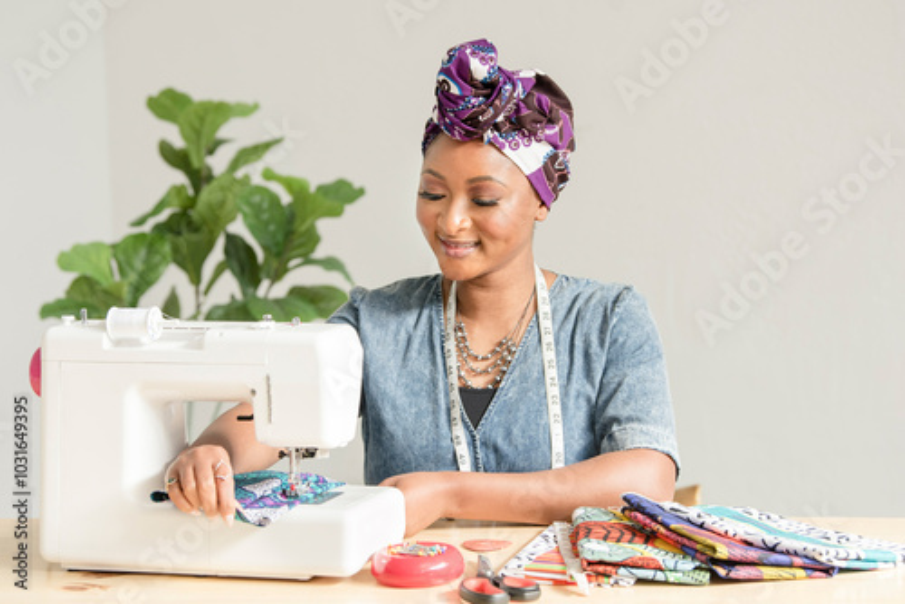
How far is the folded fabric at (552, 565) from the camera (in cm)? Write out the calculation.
Edge pixels: (512, 556), (636, 581)
Actual size ≈ 18.6 cm
Size in the image = √((636 - 512)² + (581 - 556)²) = 126 px
Focal length ≈ 1020 px
Distance from the camera = focal length × actual size / size in the image = 1020 × 18.6 / 126 = 150.6 cm
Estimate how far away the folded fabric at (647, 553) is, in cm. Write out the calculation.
Edge pixels: (573, 515), (709, 583)
Actual size ≈ 21.7 cm
Size in the image = √((709 - 573)² + (583 - 515)²) = 152 px
Distance from the camera = focal length × actual size / size in the image = 1020 × 21.7 / 152 = 145.6 cm
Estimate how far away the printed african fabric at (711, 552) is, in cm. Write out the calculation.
Edge pixels: (621, 510), (826, 577)
Actual size ≈ 30.9 cm
Size in the image = √((826 - 621)² + (577 - 510)²) = 216 px
Distance from the camera = focal length × actual size / size in the image = 1020 × 30.9 / 216 = 145.9 cm
